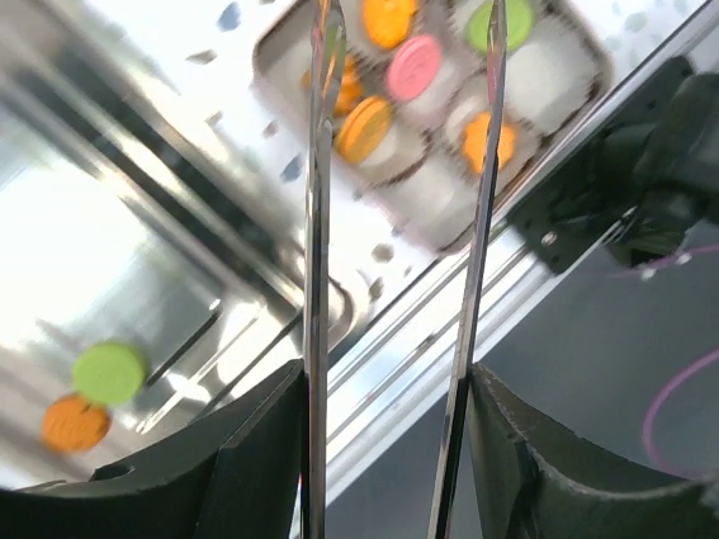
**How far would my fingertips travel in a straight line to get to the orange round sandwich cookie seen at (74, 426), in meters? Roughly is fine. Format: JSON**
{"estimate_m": 0.31}

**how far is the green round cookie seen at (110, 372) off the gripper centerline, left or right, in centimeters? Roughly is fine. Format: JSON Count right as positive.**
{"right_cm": -20}

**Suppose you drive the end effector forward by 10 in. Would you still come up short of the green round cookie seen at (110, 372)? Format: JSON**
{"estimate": false}

